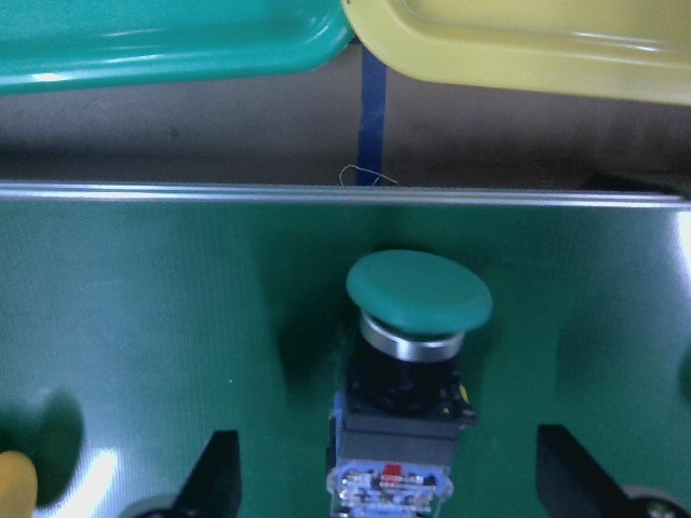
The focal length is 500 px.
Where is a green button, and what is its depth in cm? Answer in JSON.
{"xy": [418, 291], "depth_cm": 13.9}
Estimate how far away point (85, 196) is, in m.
0.144
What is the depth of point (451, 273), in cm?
14.8
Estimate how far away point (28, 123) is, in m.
0.202
